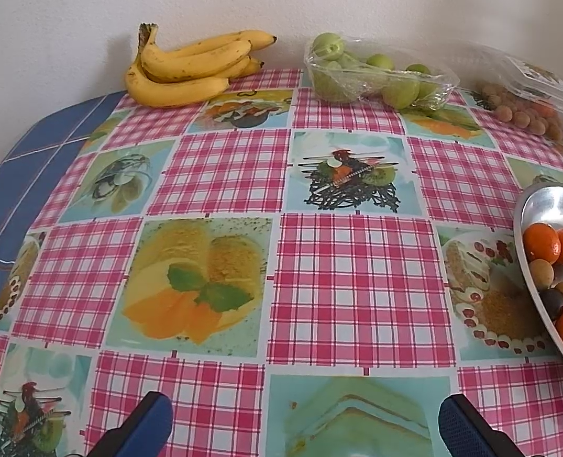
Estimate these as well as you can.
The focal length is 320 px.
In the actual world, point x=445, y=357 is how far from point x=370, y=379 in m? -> 0.054
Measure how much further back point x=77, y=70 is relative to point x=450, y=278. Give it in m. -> 0.269
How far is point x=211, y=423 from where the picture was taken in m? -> 0.161
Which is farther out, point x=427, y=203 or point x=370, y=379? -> point x=427, y=203
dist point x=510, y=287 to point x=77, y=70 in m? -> 0.736
